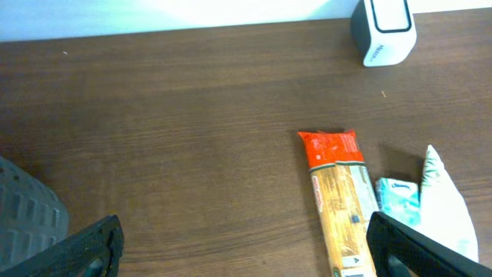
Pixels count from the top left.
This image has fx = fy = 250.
<question>Compute the distance along the gripper's forward axis from the finger tips to the grey basket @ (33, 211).</question>
<answer>The approach depth from the fingertips to the grey basket is about 12.2 centimeters.</answer>
<question>Estimate how far the grey basket sits to the left or right of the gripper tips.</question>
<answer>The lateral shift required before the jaws line up with the grey basket is 21.6 centimeters to the left.</answer>
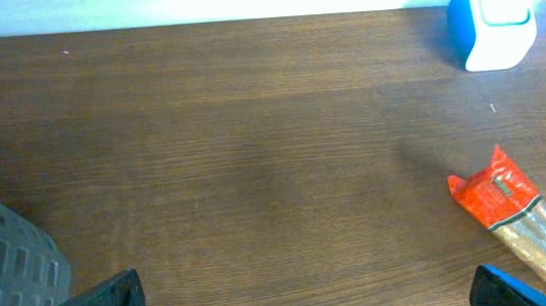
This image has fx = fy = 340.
<question>Compute the distance along the gripper's forward axis from the finger tips to the grey basket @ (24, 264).</question>
<answer>The approach depth from the fingertips to the grey basket is about 12.8 centimeters.</answer>
<question>Estimate how far the grey basket sits to the left or right of the gripper tips.</question>
<answer>The lateral shift required before the jaws line up with the grey basket is 22.3 centimeters to the left.</answer>
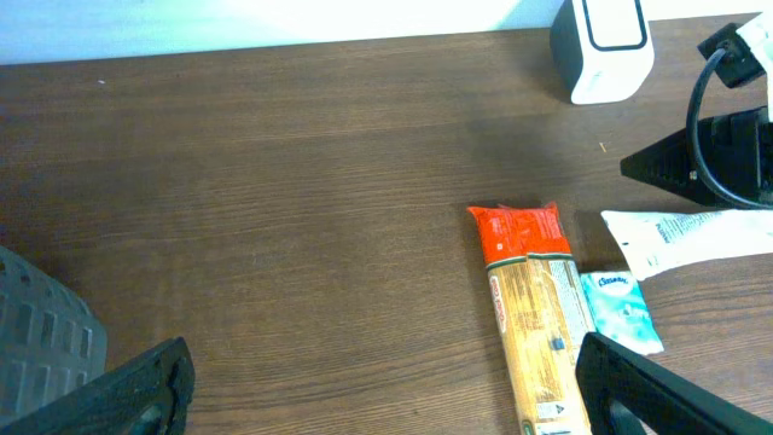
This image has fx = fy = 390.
<question>Compute the distance along the gripper's forward axis from the finger tips to the grey basket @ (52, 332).</question>
<answer>The approach depth from the fingertips to the grey basket is about 12.1 centimeters.</answer>
<question>Estimate how far the grey basket sits to the left or right of the gripper tips.</question>
<answer>The lateral shift required before the jaws line up with the grey basket is 21.6 centimeters to the left.</answer>
